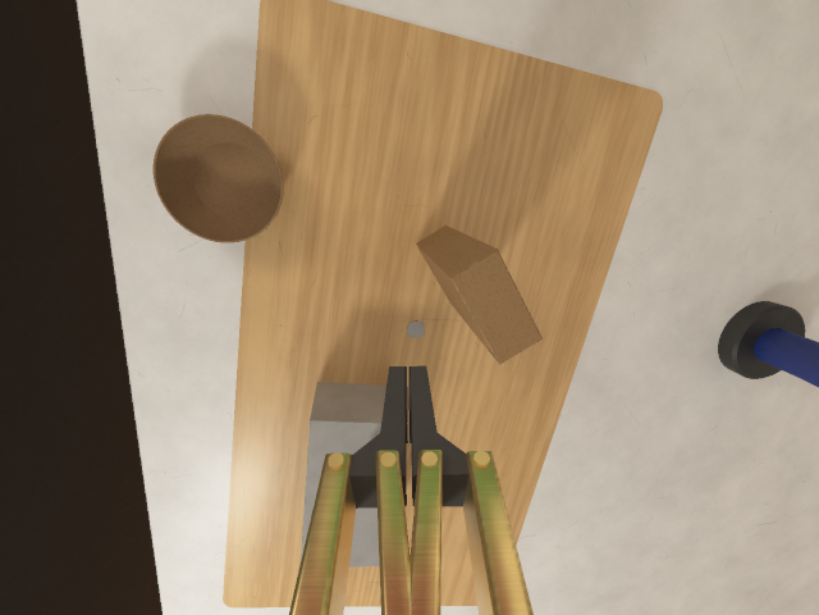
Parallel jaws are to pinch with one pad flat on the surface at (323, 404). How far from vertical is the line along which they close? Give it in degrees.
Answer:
90
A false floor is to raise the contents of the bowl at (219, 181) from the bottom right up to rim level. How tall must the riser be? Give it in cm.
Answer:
3
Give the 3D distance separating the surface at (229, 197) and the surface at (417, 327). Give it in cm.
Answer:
21
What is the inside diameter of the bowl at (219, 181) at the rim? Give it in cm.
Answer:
9
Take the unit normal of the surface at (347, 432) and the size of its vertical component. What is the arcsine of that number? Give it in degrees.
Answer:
90
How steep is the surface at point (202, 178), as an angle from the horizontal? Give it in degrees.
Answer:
0
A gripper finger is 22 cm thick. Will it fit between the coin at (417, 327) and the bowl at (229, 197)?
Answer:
No.
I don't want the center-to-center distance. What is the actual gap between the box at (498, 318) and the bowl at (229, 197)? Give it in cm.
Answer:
12
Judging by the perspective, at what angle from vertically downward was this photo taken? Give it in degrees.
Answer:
19
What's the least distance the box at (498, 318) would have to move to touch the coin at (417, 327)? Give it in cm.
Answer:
3
